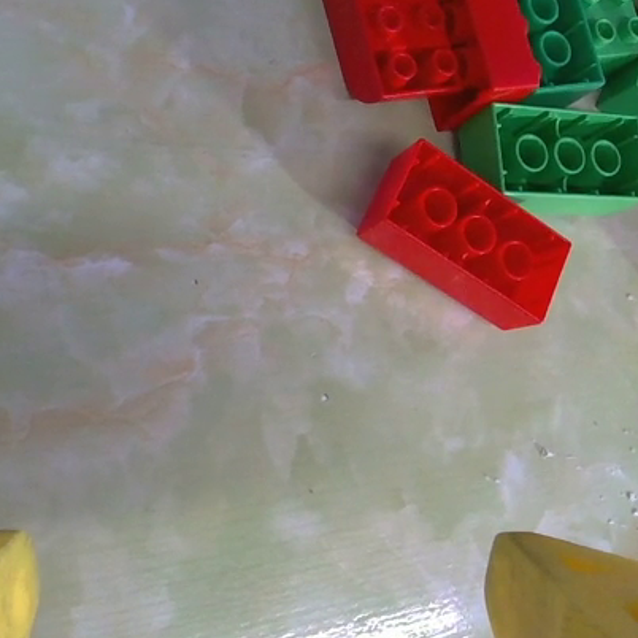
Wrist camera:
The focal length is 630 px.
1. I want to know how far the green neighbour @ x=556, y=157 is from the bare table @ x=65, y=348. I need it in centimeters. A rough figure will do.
Approximately 17 cm
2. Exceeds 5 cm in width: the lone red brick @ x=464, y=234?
No
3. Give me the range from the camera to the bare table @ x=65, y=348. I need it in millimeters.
Approximately 177 mm
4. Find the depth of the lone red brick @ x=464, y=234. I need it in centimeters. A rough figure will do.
Approximately 20 cm
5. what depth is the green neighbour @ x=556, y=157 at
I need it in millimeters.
Approximately 211 mm
